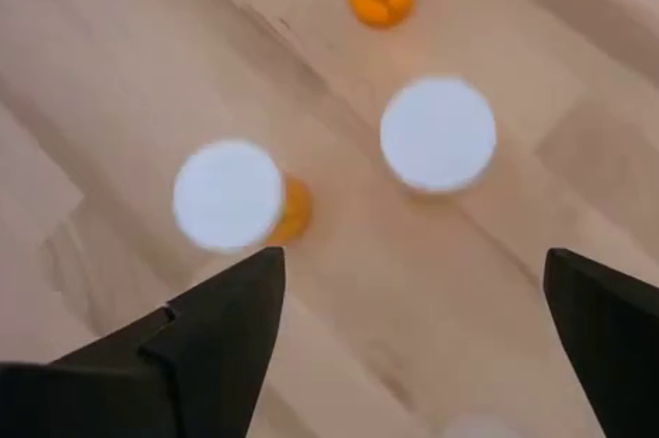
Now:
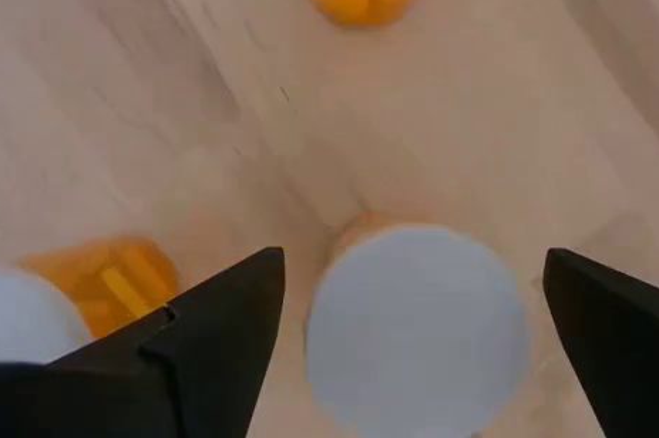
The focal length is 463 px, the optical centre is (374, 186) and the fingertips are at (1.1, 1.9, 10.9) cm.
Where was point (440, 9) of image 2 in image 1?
[435, 4]
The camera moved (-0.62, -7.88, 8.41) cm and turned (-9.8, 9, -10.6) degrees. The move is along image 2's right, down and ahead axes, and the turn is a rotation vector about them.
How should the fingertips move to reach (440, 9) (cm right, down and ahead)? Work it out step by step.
Match in image 1: (435, 4)
Lens distortion: small
Corrected for the turn = (435, 4) rotated by (9.8, -9, 10.6) degrees = (407, -82)
Parallax in y = -82 − 9 = -91 px
Pixels from centre = -82 − 186 = -268 px
Depth = (focal length × move down − pixels from centre × move ahead) / parallax = (463 × (-7.88) − (-268) × 8.41) / (-91) = (-3648.44 − (-2253.88)) / (-91) = -1394.56 / (-91) = 15.3 cm
Right of the camera = (x − centre x) × depth / focal length = (440 − 374) × 15.3 / 463 = 2.2 cm
Down from the camera = (y − centre y) × depth / focal length = (9 − 186) × 15.3 / 463 = -5.8 cm
From the fingertips = (right, down, depth) − fingertips = (2.2, -5.8, 15.3) − (1.1, 1.9, 10.9) = (1.1, -7.7, 4.4) cm
Would closing now pinch that exact spot? no
